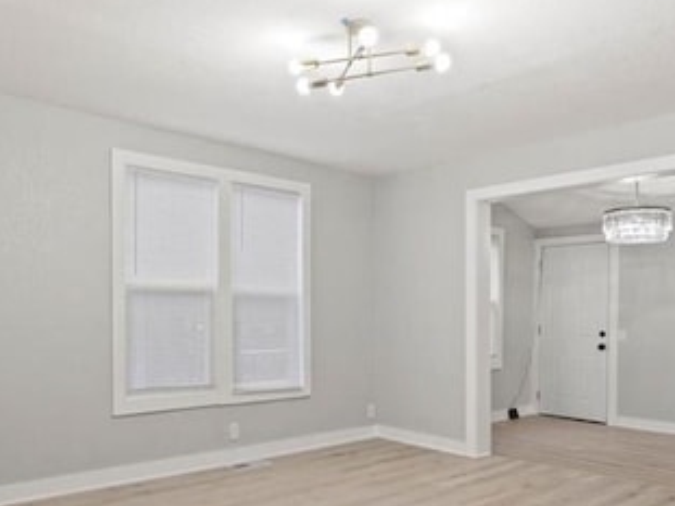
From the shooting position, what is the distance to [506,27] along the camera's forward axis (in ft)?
10.2

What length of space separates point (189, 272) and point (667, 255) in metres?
5.03

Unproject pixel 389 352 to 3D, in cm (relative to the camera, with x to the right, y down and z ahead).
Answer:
(46, 93, 594)

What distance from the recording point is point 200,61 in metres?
3.43

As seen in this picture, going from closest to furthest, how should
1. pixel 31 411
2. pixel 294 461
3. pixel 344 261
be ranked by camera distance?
pixel 31 411
pixel 294 461
pixel 344 261

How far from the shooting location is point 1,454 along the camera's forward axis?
360 centimetres

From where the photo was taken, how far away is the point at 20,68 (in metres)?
3.46

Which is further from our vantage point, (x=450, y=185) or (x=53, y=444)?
(x=450, y=185)

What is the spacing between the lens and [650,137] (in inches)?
177

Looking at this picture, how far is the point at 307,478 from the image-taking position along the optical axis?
171 inches

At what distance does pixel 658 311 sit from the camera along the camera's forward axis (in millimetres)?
6981

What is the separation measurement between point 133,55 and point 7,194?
1245mm

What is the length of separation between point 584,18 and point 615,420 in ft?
17.4

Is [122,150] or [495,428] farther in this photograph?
[495,428]

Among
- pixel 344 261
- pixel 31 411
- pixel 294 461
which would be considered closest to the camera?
pixel 31 411

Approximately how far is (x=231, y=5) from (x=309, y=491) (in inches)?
112

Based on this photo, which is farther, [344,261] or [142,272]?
[344,261]

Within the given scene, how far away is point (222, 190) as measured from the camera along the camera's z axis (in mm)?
4940

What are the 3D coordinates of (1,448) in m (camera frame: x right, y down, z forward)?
(-1.99, 1.15, 3.61)

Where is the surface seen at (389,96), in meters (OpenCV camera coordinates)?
(0.30, -0.92, 4.01)

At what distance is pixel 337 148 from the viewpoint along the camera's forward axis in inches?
204

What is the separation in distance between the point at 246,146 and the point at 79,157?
1.36 m

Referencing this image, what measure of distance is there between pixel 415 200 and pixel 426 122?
1387mm
